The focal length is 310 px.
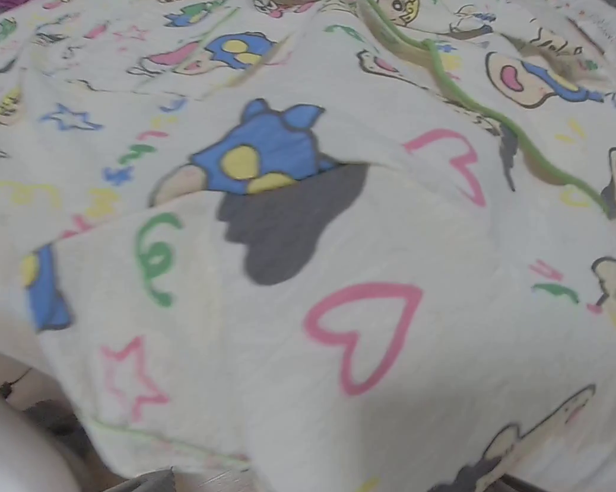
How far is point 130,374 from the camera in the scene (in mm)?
73

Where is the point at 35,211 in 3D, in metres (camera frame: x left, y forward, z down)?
(0.093, 0.087, -0.017)

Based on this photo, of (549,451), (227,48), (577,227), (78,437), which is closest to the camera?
(549,451)

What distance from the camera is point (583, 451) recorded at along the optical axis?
0.059m

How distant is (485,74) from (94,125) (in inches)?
5.74

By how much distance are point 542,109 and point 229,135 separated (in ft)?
0.370

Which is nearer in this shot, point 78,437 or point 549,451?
point 549,451

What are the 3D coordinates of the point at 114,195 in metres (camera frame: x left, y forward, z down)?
(0.058, 0.086, -0.017)

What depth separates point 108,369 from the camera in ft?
0.241

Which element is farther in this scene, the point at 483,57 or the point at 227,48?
the point at 227,48

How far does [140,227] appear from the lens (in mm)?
79

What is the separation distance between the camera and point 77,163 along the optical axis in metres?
0.094

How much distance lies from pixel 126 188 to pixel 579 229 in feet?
0.482

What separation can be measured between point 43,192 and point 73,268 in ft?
0.124

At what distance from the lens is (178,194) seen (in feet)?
0.282

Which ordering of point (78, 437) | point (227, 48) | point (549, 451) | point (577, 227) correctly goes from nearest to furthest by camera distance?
point (549, 451) < point (577, 227) < point (227, 48) < point (78, 437)

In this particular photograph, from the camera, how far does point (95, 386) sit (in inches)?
2.90

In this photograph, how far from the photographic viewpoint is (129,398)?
2.89 inches

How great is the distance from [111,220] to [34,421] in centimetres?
34.2

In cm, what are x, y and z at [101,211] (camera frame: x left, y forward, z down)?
(6.1, 8.4, -1.3)

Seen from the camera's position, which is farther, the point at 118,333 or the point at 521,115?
the point at 521,115

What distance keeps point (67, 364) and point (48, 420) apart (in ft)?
1.208

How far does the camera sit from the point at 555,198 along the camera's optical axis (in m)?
0.092
